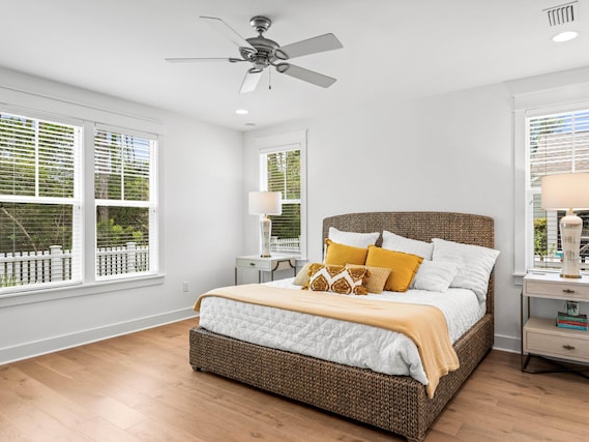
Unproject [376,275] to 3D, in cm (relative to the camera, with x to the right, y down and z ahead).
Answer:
(68, 46, 328)

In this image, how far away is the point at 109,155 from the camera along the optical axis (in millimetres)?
4275

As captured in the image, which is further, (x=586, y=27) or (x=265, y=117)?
(x=265, y=117)

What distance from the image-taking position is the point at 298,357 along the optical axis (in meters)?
2.59

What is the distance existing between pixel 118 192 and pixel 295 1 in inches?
116

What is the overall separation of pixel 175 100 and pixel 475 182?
3.26 metres

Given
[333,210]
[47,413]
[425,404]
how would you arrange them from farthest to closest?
[333,210], [47,413], [425,404]

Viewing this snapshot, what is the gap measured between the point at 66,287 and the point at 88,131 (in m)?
1.55

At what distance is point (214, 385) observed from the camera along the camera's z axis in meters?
2.97

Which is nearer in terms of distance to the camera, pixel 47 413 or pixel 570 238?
pixel 47 413

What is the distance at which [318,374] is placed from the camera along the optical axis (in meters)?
2.49

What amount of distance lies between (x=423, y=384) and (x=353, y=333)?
0.48m

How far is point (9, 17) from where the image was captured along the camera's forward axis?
2573 millimetres

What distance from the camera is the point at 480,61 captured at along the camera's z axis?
3.19m

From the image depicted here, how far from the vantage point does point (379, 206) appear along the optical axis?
4.46 m

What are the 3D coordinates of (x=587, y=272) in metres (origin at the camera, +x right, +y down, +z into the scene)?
(2.52, 0.45, 3.33)

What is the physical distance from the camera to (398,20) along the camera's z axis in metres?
2.55

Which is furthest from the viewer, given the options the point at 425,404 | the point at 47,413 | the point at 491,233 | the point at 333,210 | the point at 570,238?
the point at 333,210

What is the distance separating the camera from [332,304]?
8.84 ft

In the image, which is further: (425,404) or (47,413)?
(47,413)

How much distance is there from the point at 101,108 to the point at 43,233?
138cm

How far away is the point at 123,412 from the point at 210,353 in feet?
2.39

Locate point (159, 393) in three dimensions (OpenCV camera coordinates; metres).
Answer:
(-0.95, 1.23, 2.85)
